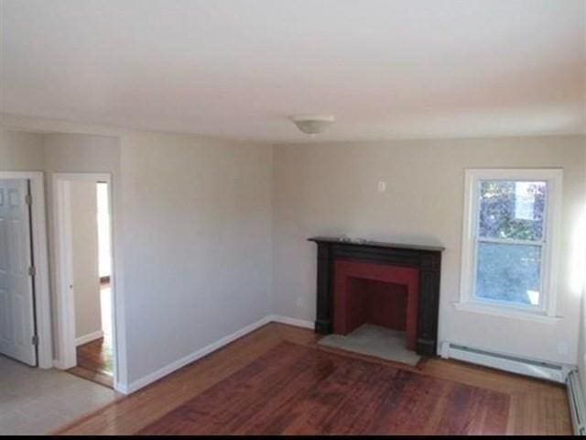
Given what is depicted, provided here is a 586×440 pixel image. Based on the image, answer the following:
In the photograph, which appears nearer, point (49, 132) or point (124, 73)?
point (124, 73)

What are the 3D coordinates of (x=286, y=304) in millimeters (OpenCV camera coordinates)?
(-93, 1152, 6094)

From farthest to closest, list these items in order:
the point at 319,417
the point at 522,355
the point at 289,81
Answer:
the point at 522,355, the point at 319,417, the point at 289,81

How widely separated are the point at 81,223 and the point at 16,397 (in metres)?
1.95

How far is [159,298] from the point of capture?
14.6ft

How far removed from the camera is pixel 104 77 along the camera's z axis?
1902mm

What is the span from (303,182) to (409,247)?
1620mm

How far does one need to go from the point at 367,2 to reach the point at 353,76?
0.78m

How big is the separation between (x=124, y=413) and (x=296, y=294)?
2.73 m

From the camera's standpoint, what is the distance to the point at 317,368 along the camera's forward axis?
4.66 meters

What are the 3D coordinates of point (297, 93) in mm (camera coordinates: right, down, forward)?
(20, -623, 2215)

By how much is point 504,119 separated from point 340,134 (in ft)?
5.24

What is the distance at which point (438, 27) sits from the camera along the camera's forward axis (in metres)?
1.23

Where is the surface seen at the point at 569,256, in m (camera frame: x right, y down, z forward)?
(2.62, 0.34, 4.26)

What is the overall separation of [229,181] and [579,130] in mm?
3493

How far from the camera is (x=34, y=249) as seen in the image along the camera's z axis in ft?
14.8

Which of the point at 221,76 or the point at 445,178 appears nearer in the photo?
the point at 221,76

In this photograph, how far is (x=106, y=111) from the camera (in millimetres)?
2904

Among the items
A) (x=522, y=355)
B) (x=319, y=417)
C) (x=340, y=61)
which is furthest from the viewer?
(x=522, y=355)

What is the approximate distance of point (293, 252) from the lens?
595 centimetres

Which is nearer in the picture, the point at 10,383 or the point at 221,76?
the point at 221,76

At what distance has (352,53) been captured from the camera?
1.51 meters

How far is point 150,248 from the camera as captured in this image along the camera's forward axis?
429cm
